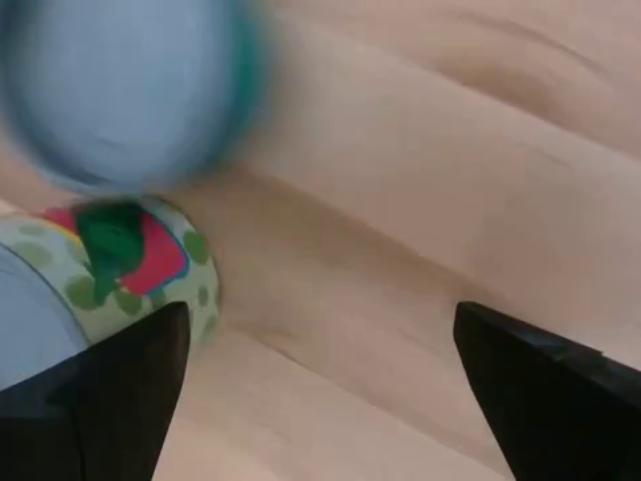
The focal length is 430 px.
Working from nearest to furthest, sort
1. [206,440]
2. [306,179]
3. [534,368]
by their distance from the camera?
[534,368] < [306,179] < [206,440]

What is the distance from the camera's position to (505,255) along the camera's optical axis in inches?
4.57

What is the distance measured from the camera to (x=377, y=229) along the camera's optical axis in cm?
12.2

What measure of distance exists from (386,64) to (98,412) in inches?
3.87

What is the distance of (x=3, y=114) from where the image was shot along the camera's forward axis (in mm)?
100

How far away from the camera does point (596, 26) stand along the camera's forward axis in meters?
0.100

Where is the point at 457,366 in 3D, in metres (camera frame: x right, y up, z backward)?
(0.039, -0.036, -0.126)

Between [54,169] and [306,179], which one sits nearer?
[54,169]

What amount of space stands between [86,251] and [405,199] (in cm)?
8.1

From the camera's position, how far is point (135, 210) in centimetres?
11.9

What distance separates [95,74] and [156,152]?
24 millimetres

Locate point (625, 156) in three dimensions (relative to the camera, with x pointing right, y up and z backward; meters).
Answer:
(0.070, 0.019, -0.105)

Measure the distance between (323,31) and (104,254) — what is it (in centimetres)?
7.8

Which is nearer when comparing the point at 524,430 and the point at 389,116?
the point at 524,430

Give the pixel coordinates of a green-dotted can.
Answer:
[51,301]

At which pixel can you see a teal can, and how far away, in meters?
(118, 87), 0.098 meters

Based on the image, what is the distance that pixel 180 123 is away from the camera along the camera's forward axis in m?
0.095

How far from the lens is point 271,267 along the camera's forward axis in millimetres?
131

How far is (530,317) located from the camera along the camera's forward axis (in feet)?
0.389
